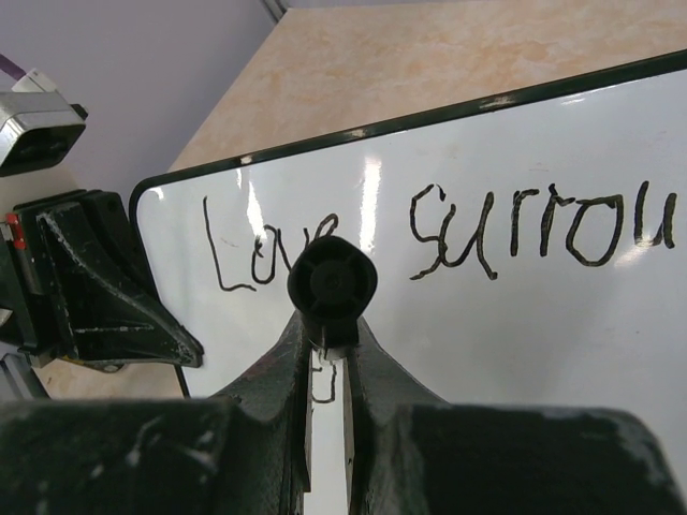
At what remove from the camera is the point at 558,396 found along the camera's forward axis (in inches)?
7.01

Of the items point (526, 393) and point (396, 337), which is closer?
point (526, 393)

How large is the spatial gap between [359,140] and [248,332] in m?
0.126

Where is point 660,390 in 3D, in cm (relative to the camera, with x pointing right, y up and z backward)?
(12.3, -5.0, -16.2)

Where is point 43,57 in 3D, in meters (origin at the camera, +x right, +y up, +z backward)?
(-0.398, 0.271, -0.552)

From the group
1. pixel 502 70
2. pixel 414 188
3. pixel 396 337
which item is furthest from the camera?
pixel 502 70

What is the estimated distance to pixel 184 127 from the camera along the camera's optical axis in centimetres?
71.8

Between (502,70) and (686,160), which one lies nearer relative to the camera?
(686,160)

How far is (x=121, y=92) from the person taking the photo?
63.3 centimetres

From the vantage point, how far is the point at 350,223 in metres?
0.197

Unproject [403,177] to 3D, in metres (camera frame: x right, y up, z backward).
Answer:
(0.026, 0.036, -0.181)

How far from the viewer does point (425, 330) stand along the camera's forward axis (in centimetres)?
19.6

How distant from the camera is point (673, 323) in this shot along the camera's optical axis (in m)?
0.152

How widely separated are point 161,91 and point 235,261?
1.872 ft

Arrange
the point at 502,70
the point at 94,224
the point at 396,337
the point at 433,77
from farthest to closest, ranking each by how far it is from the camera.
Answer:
the point at 433,77 → the point at 502,70 → the point at 94,224 → the point at 396,337

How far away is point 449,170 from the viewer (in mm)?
172

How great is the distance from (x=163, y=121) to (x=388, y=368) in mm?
722

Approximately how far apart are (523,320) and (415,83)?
1.323ft

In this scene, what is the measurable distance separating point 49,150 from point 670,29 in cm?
51.3

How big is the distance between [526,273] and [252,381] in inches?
5.00

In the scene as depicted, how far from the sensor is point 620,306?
0.519 ft

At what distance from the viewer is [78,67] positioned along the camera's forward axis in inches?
22.99

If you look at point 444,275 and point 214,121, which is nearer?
point 444,275
